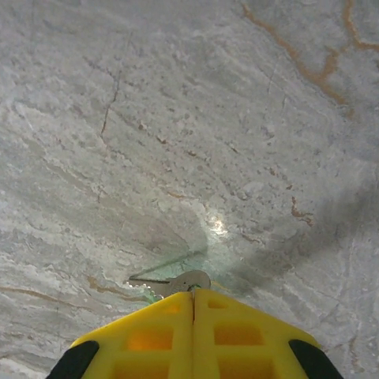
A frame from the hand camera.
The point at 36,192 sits 11 cm from the camera.
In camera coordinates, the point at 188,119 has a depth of 10 cm.
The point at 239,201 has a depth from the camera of 11 cm.
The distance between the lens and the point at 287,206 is 11 cm.
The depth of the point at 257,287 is 14 cm.
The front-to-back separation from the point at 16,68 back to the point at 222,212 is 3 cm.
